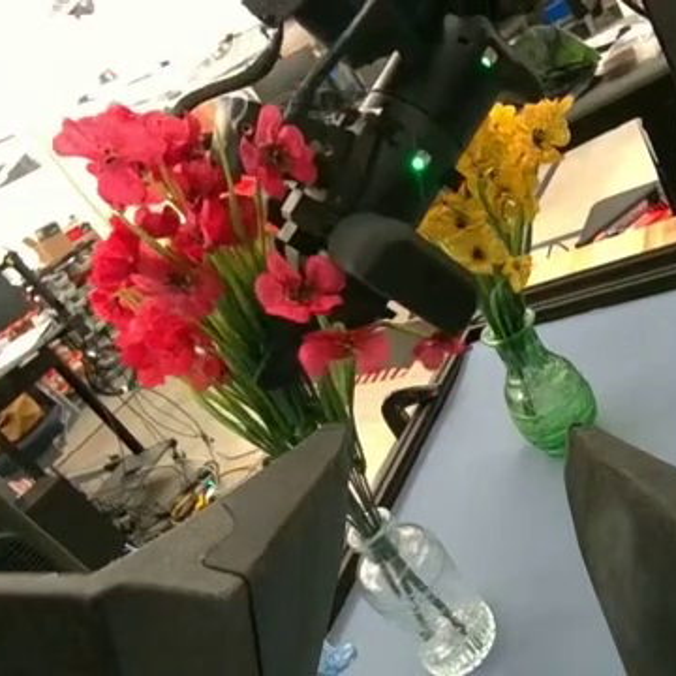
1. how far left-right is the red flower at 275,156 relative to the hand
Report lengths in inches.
left: 2.5 inches
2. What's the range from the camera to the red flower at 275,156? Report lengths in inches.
9.7 inches
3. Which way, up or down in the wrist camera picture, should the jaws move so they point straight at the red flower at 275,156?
up
